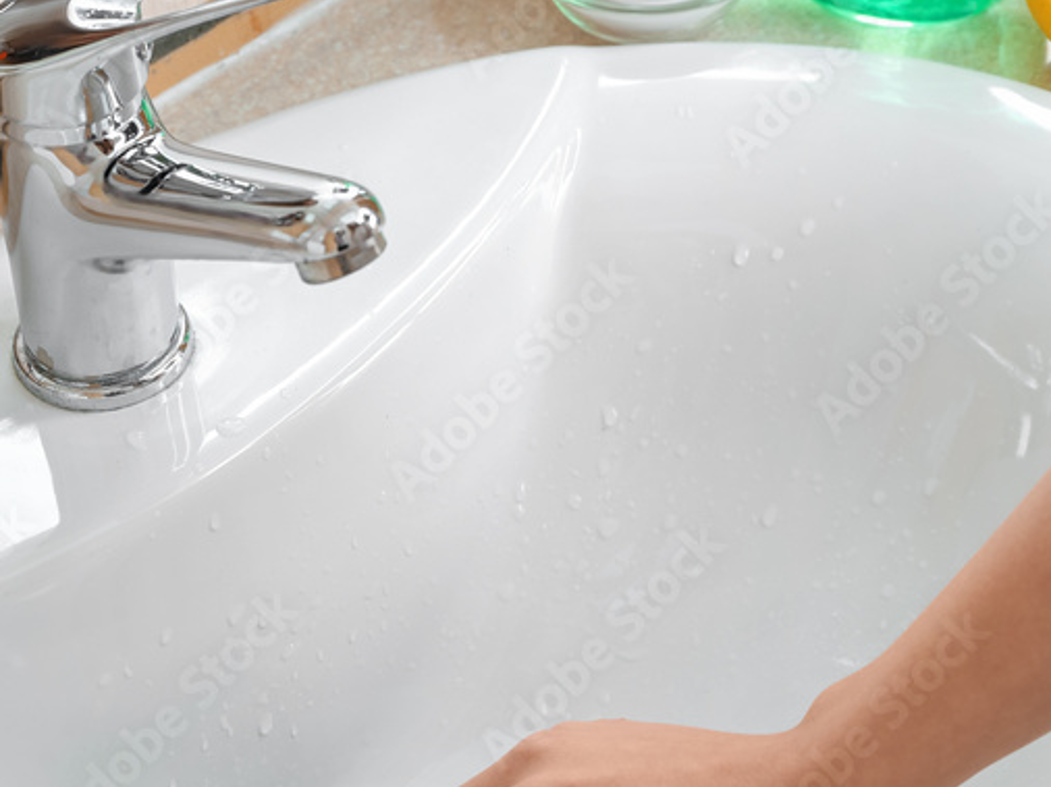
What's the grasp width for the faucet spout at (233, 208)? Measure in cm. Something like 3.0 cm.
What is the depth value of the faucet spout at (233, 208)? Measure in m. Estimated at 0.898 m.
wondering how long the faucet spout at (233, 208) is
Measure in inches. Estimated 3.5 in.
